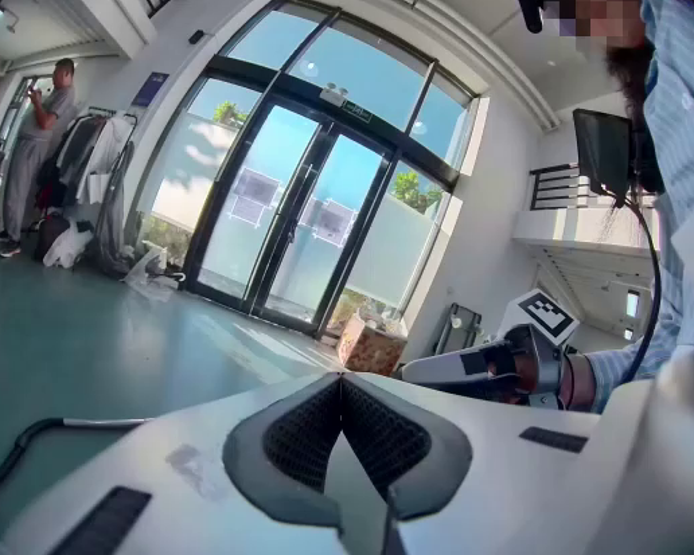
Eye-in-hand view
### Hey, which is nearer the camera, the spot at (287, 183) or the spot at (421, 242)?
spot at (287, 183)

### How much distance lies between the spot at (408, 125) and the spot at (401, 120), point to point? In m, please. Digits only.
0.11

### Is it the spot at (250, 163) or the spot at (401, 120) that's farther from the camera?
spot at (401, 120)

